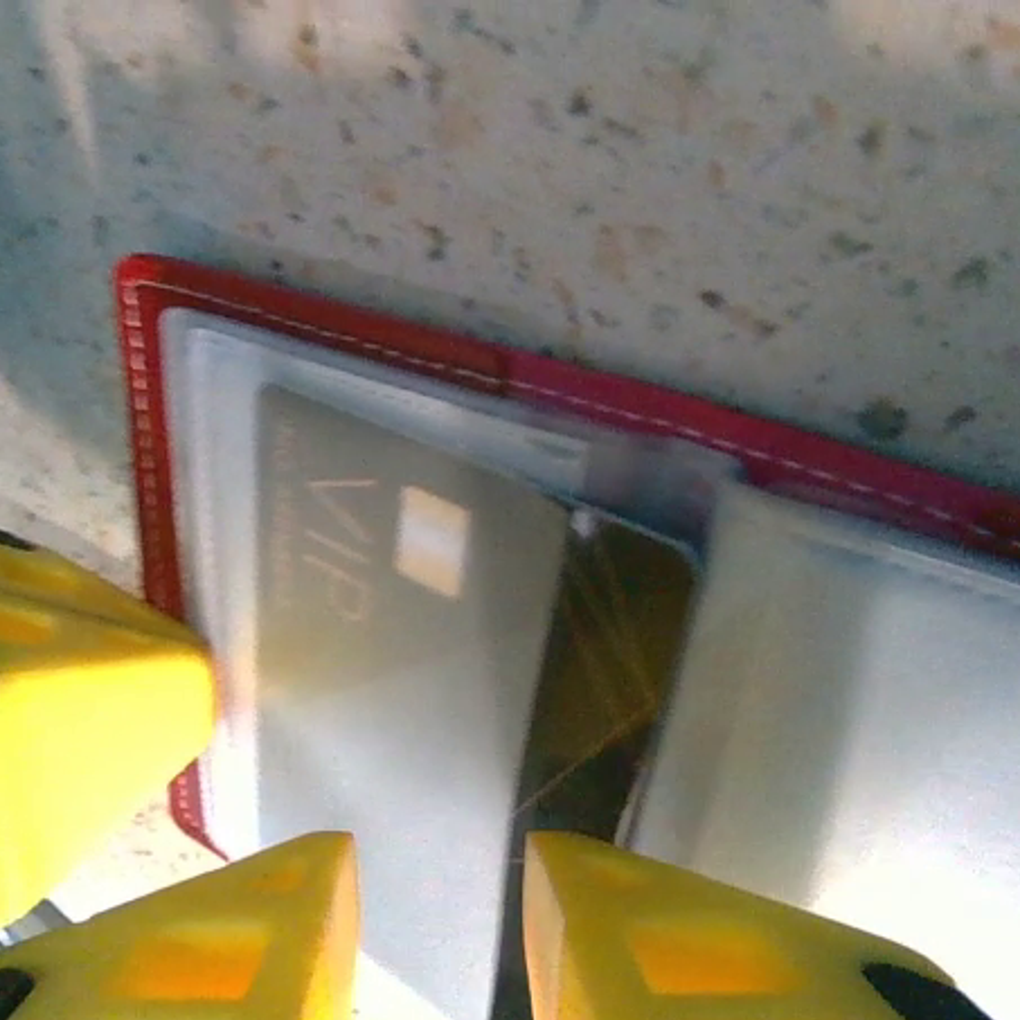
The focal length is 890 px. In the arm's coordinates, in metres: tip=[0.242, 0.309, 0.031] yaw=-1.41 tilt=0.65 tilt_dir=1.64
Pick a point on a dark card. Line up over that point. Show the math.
Dark card: at (615, 676)
Going straight down, the gripper lands at: (490, 827)
Gap right in the image ≈ 0.013 m
Gap up in the image ≈ 0.025 m
Image right, in the arm's axes = (cos(yaw), sin(yaw)) = (cos(-1.41), sin(-1.41)) = (0.160, -0.987)
Image up, in the arm's axes = (-sin(yaw), cos(yaw)) = (0.987, 0.160)
Move = gap right × image right + gap up × image up = 0.013 × (0.160, -0.987) + 0.025 × (0.987, 0.160) = (0.027, -0.009) m
New position = tip + move = (0.242, 0.309) + (0.027, -0.009) = (0.269, 0.300) m
Length of the move = √(0.027² + (-0.009)²) = 0.028 m
Already lined up (within 0.02 m)? 0.028 ≥ 0.02, so no
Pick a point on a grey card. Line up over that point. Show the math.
Grey card: at (379, 654)
Going straight down, the gripper lands at: (490, 827)
Gap right in the image ≈ -0.016 m
Gap up in the image ≈ 0.018 m
Image right, in the arm's axes = (cos(yaw), sin(yaw)) = (cos(-1.41), sin(-1.41)) = (0.160, -0.987)
Image up, in the arm's axes = (-sin(yaw), cos(yaw)) = (0.987, 0.160)
Move = gap right × image right + gap up × image up = -0.016 × (0.160, -0.987) + 0.018 × (0.987, 0.160) = (0.015, 0.019) m
New position = tip + move = (0.242, 0.309) + (0.015, 0.019) = (0.257, 0.328) m
Length of the move = √(0.015² + 0.019²) = 0.024 m
Already lined up (within 0.02 m)? 0.024 ≥ 0.02, so no
